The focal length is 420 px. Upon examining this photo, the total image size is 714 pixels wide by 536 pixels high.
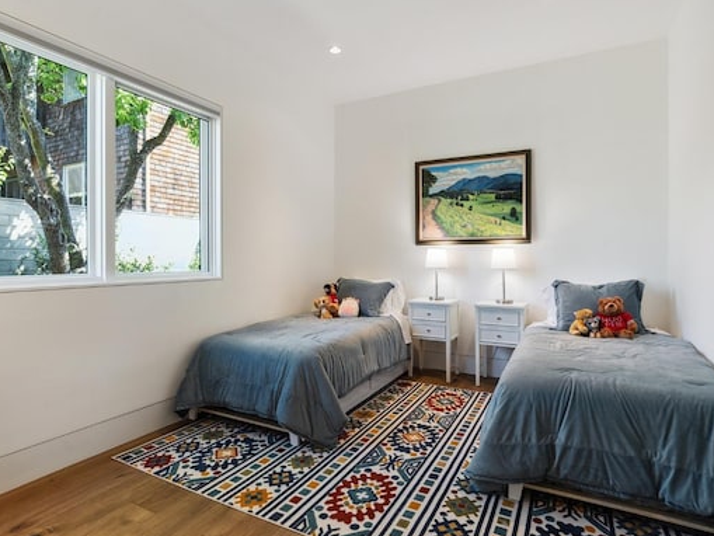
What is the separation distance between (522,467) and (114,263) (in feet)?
8.10

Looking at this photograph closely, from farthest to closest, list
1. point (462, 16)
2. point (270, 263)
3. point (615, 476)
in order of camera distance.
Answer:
point (270, 263) → point (462, 16) → point (615, 476)

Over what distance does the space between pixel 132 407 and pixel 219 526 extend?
3.79 feet

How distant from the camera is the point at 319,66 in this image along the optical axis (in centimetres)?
376

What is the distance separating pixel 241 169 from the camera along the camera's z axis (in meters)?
3.40

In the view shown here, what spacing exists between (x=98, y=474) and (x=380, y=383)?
2060mm

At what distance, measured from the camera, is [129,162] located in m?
2.68

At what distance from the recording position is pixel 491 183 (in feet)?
12.9

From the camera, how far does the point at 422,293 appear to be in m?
4.26

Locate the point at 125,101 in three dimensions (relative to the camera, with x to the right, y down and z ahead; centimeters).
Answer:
(-148, -106, 262)

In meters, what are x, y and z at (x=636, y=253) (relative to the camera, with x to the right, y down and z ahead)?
(2.24, -0.12, 3.44)

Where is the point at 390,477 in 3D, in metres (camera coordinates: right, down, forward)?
(0.17, 1.07, 2.17)

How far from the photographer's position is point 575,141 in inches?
143

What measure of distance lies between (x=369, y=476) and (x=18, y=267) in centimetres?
210

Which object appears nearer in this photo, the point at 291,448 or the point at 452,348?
the point at 291,448

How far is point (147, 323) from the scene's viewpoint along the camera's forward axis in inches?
104

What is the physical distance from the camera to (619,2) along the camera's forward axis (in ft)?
9.28

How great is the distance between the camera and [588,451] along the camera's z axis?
5.99ft

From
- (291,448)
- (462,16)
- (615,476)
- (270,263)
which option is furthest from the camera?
(270,263)

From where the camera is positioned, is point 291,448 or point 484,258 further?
point 484,258

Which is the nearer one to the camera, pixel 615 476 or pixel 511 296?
pixel 615 476

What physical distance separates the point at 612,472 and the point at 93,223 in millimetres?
2919

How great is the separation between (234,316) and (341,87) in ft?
8.35
